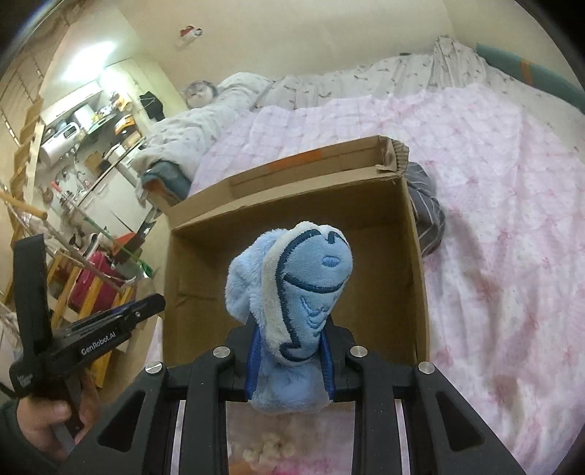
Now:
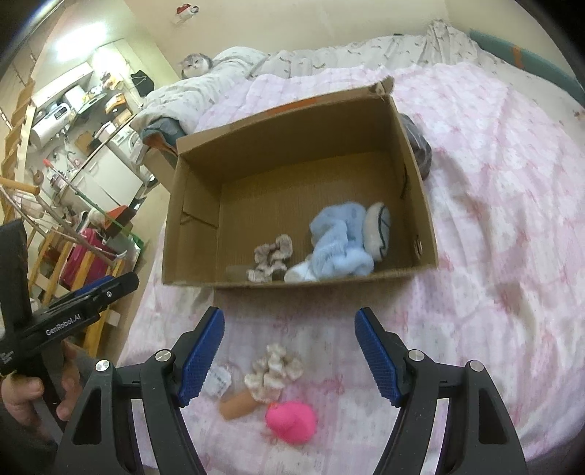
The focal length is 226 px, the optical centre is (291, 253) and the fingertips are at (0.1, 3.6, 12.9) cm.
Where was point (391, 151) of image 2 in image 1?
[400, 230]
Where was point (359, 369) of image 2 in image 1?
[345, 457]
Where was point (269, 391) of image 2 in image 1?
[264, 466]
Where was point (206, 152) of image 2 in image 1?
[200, 230]
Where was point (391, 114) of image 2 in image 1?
[400, 196]
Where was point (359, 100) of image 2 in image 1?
[367, 182]
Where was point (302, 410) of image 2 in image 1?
out of view
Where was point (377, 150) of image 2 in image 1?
[386, 224]
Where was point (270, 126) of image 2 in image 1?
[267, 207]
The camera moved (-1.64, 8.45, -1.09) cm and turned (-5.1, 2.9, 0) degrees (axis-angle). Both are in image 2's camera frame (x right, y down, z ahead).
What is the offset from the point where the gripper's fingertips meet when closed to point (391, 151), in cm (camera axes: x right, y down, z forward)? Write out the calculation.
In image 1: (400, 230)
Lens distortion: too large to triangulate
Estimated depth ≈ 24.5 cm
Right of the camera ≈ 12.8 cm
Down from the camera ≈ -13.0 cm
Offset = (right, down, depth) − fingertips = (12.8, -13.0, 24.5) − (0.1, 3.6, 12.9) = (12.7, -16.6, 11.6) cm
Between the fingers? no
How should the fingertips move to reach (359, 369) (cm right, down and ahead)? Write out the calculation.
In image 1: (345, 457)
Lens distortion: too large to triangulate
Estimated depth ≈ 18.5 cm
Right of the camera ≈ 6.4 cm
Down from the camera ≈ 11.0 cm
Offset = (right, down, depth) − fingertips = (6.4, 11.0, 18.5) − (0.1, 3.6, 12.9) = (6.3, 7.4, 5.6) cm
Between the fingers? no
